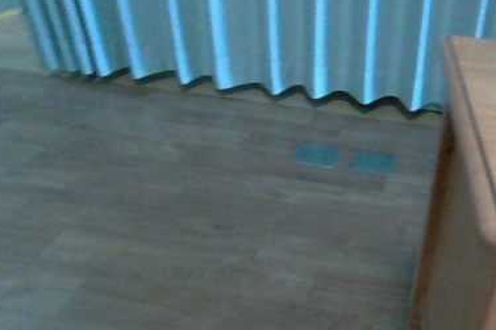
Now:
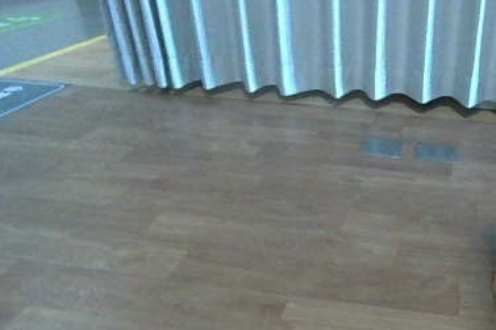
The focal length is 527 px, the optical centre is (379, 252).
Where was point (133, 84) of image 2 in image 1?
[54, 69]
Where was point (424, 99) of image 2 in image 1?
[366, 99]
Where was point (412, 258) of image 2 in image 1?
[327, 292]
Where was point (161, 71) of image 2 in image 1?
[84, 57]
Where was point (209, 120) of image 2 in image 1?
[134, 116]
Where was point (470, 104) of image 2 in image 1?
[413, 107]
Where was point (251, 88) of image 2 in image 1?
[184, 80]
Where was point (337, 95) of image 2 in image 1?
[275, 91]
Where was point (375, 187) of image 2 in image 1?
[301, 204]
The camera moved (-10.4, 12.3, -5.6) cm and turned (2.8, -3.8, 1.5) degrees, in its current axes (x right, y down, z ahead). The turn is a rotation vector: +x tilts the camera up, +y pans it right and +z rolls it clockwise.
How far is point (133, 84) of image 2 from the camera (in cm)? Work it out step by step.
In image 1: (54, 69)
Lens distortion: too large to triangulate
Estimated depth: about 214.1 cm
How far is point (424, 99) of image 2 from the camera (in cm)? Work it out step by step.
In image 1: (366, 99)
Lens distortion: small
Corrected for the turn = (366, 99) rotated by (-2.8, 3.8, -1.5) degrees = (397, 126)
Shift in x = 397 - 424 = -27 px
Pixels from centre = 397 - 379 = 18 px
Depth = (focal length * move right - pixels from centre * move ahead) / shift = (527 * (-10.4) - 18 * (-5.6)) / (-27) = (-5480.8 - (-100.8)) / (-27) = -5380 / (-27) = 199.3 cm
